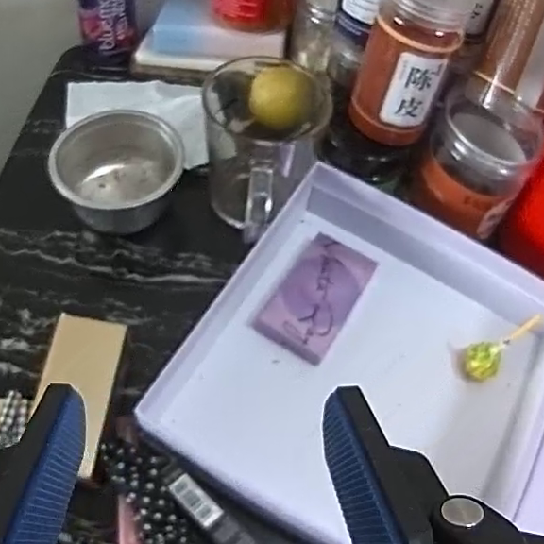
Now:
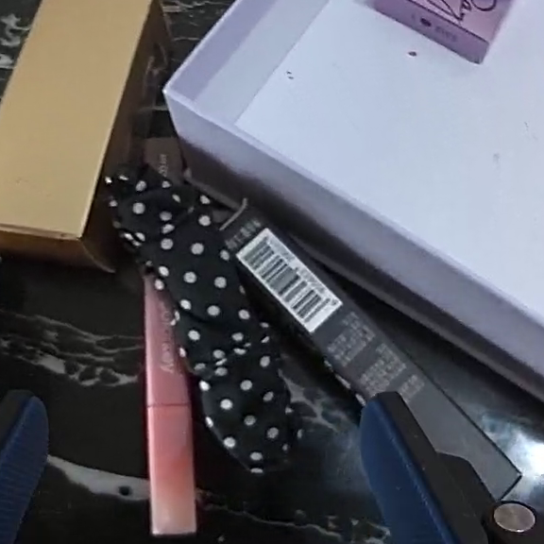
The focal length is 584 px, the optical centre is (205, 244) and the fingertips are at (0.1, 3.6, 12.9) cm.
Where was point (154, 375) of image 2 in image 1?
[124, 542]
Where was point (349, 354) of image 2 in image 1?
[226, 537]
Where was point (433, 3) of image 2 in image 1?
[289, 332]
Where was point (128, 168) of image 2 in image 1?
[112, 440]
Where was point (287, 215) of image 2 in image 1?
[194, 468]
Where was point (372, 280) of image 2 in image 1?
[240, 499]
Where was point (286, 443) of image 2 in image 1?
out of view
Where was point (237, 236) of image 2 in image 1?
[169, 477]
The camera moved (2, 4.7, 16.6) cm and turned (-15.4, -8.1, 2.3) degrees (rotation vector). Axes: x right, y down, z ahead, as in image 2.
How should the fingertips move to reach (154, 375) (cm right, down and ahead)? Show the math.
Same point in image 1: (124, 542)
Lens distortion: too large to triangulate
Estimated depth ≈ 17.5 cm
Right of the camera = (x - centre x) · depth / focal length = (154 - 205) · 17.5 / 584 = -1.5 cm
Down from the camera = (y - centre y) · depth / focal length = (375 - 244) · 17.5 / 584 = 3.9 cm
From the fingertips = (right, down, depth) - fingertips = (-1.5, 3.9, 17.5) - (0.1, 3.6, 12.9) = (-1.6, 0.3, 4.6) cm
Would the fingertips close on that exact spot? no
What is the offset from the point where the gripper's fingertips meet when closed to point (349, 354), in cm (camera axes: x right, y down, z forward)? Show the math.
Same point in image 1: (226, 537)
Lens distortion: noticeable, but triangulation still works here
With the camera's turn undone = (226, 537) rotated by (15.4, 8.1, -2.3) degrees = (312, 360)
Disparity in x = 312 - 349 = -37 px
Pixels from centre = 312 - 205 = 107 px
Depth = (focal length · move right - pixels from centre · move ahead) / disparity = (584 · 2 - 107 · 16.6) / (-37) = (1168 - 1776.2) / (-37) = -608.2 / (-37) = 16.4 cm
Right of the camera ≈ 4.2 cm
Down from the camera ≈ 3.2 cm
From the fingertips = (right, down, depth) - fingertips = (4.2, 3.2, 16.4) - (0.1, 3.6, 12.9) = (4.1, -0.4, 3.5) cm
Would the fingertips close on that exact spot? no
